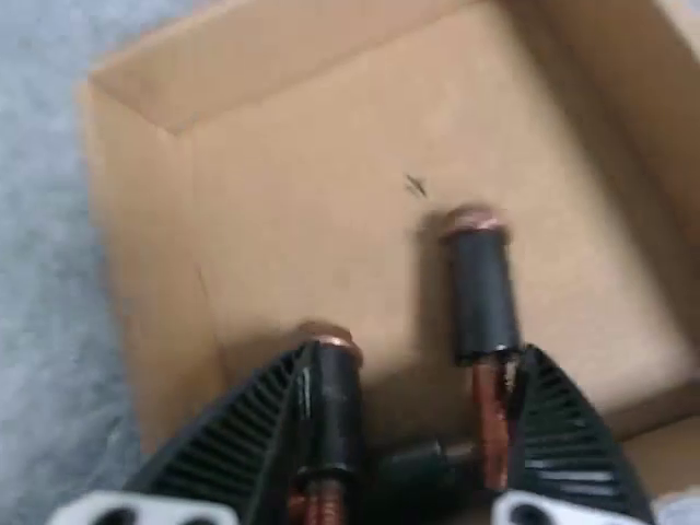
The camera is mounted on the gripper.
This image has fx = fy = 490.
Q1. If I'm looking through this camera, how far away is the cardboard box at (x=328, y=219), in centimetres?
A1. About 16.9 centimetres

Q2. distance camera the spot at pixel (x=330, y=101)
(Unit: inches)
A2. About 7.1 inches

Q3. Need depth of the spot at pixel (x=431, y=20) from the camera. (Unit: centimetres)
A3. About 17.5 centimetres

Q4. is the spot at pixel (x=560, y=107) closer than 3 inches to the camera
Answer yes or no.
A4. No

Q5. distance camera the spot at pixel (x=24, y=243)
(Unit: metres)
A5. About 0.190 metres

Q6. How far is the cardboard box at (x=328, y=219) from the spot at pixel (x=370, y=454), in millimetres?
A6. About 76 millimetres

